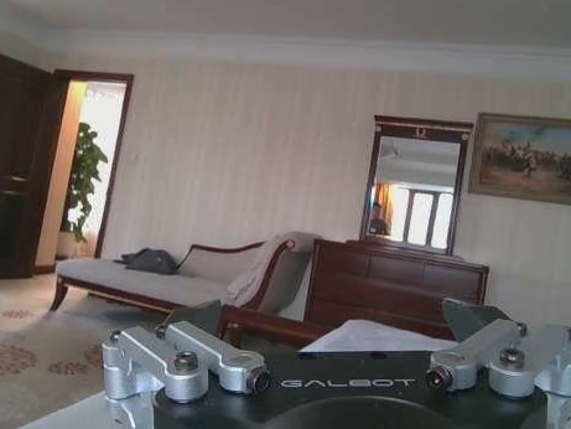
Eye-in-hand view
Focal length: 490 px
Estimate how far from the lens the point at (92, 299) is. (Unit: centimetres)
Roughly 420.3 cm.
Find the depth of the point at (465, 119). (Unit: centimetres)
Roughly 347.8 cm.
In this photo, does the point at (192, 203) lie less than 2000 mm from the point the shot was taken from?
No.
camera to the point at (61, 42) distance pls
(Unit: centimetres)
Roughly 470.1 cm.
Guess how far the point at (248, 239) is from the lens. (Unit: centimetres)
Roughly 395.0 cm.
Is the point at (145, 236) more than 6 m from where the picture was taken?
No.
